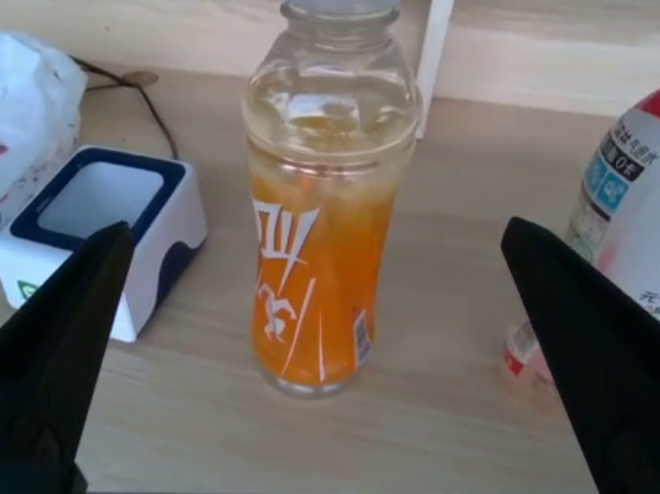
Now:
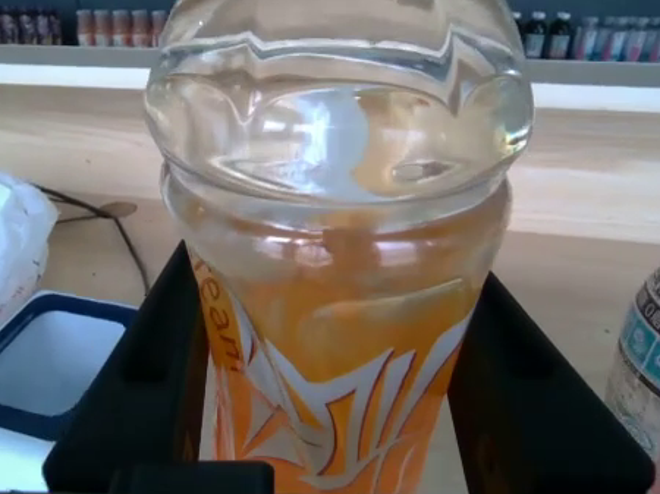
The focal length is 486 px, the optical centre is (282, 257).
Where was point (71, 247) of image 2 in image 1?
[99, 113]
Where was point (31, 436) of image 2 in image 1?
hidden
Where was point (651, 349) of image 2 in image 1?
[603, 179]
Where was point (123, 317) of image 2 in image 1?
[162, 168]
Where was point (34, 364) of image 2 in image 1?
[87, 204]
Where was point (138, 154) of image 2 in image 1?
[154, 20]
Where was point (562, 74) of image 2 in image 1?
out of view
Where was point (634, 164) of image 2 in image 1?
[658, 37]
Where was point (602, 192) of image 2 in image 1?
[620, 67]
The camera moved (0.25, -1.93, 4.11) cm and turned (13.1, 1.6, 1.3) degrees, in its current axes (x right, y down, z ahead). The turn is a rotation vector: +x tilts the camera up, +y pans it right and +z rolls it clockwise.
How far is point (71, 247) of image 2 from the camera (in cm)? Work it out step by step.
In image 1: (99, 113)
Lens distortion: small
With the camera's turn undone = (99, 113) rotated by (-13.1, -1.6, -1.3) degrees = (89, 231)
Disparity in x = 89 − 71 = 18 px
Pixels from centre = 89 − 282 = -193 px
Depth = (focal length × move right − pixels from centre × move ahead) / disparity = (486 × 0.25 − (-193) × 4.11) / 18 = (121.5 − (-793.23)) / 18 = 914.73 / 18 = 50.8 cm
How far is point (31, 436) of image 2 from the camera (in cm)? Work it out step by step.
In image 1: hidden, so can't triangulate
Estimated depth ≈ 22.9 cm
